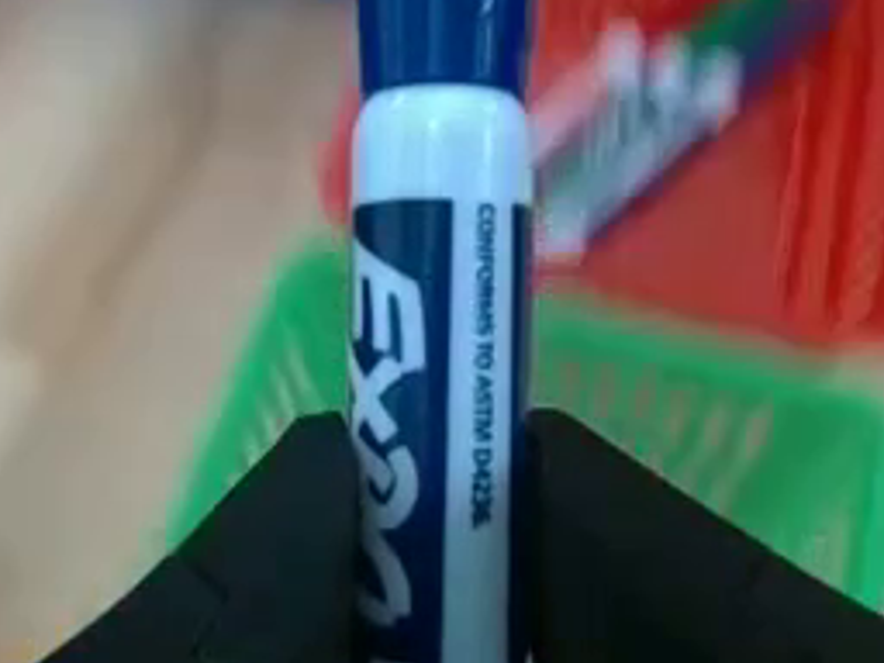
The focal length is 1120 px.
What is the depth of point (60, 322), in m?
0.27
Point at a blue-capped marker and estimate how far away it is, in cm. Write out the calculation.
Location: (436, 164)
Edge pixels: (351, 339), (527, 341)
Size in the image = √((527 − 351)² + (341 − 339)²) = 176 px
True size ≈ 1.4 cm
Distance = focal length × true size ÷ size in the image = 1120 × 1.4 ÷ 176 = 8.9 cm
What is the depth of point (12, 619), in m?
0.24
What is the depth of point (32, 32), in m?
0.32
